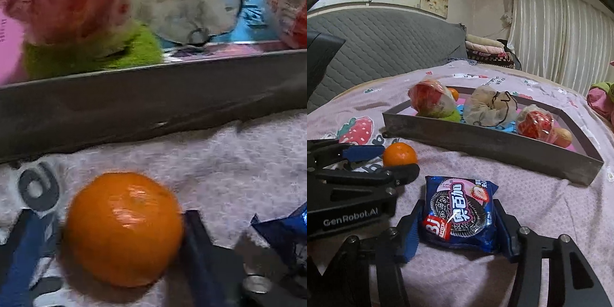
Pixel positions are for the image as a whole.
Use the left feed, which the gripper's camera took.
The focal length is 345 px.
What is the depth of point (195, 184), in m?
0.132
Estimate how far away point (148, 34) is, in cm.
16.5
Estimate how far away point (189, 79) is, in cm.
13.0
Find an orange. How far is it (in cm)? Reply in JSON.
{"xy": [123, 229], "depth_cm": 9.9}
